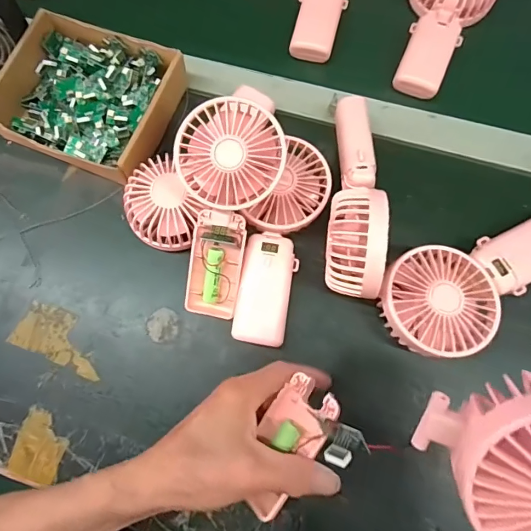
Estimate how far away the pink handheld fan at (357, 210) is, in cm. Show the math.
Edge pixels: (363, 97), (349, 297)
Real span: about 17.0 cm
Apparent span = sqrt((363 - 349)^2 + (297 - 97)^2) = 200 px
Focal length: about 420 px
Depth = focal length * real span / apparent span = 420 * 17.0 / 200 = 35.7 cm
